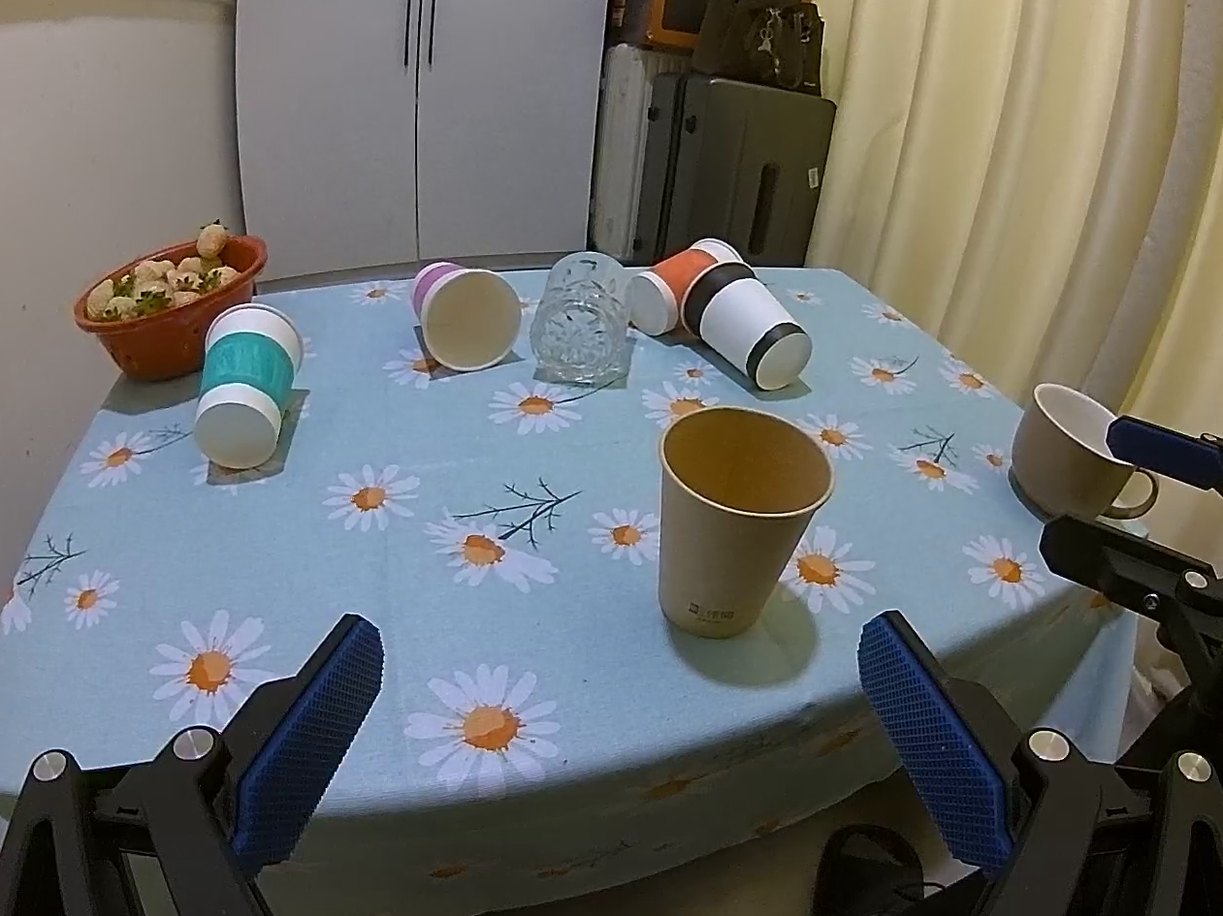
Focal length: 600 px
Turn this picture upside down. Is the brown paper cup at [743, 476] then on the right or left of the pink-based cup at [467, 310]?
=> left
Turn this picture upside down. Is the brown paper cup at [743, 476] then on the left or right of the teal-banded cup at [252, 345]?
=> left
